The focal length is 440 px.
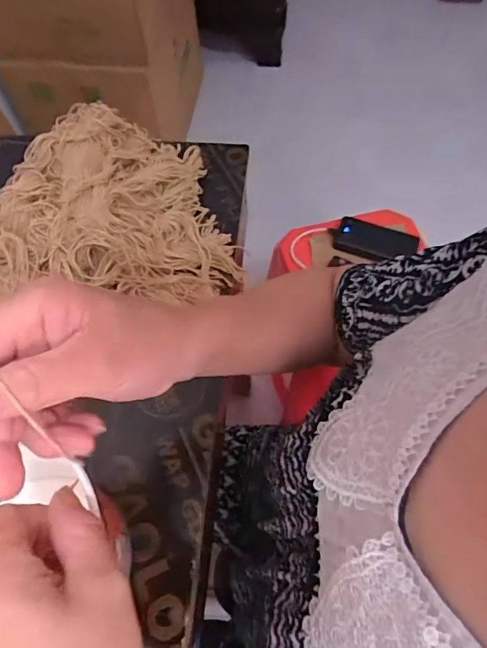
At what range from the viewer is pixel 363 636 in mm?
214

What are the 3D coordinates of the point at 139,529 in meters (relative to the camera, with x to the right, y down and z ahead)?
(-0.083, 0.164, 0.354)

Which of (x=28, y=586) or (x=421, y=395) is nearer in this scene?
(x=28, y=586)

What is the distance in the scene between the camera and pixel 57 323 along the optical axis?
0.206 metres

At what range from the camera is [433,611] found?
0.191m

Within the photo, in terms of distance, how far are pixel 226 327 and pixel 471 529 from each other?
16.7 cm

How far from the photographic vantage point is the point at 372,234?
34.25 inches

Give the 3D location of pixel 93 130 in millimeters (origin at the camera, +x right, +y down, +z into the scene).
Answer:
(-155, -201, 459)

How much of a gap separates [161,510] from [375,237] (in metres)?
0.681

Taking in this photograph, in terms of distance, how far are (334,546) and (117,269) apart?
0.290m

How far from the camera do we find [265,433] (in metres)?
0.610

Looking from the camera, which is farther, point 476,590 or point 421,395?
point 421,395

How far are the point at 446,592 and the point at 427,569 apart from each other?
0.011 metres

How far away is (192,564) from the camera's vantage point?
1.125 ft

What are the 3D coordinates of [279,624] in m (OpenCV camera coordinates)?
(0.022, 0.180, 0.266)

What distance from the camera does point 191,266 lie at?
0.454 meters

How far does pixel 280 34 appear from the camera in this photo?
6.059 feet

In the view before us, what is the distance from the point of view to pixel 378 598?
211mm

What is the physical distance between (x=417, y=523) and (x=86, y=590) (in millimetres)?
150

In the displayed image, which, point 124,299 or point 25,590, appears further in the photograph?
point 124,299

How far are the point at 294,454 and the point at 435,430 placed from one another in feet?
0.372

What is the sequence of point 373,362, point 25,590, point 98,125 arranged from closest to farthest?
point 25,590 → point 373,362 → point 98,125

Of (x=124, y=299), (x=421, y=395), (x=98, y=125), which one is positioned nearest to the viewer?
(x=124, y=299)
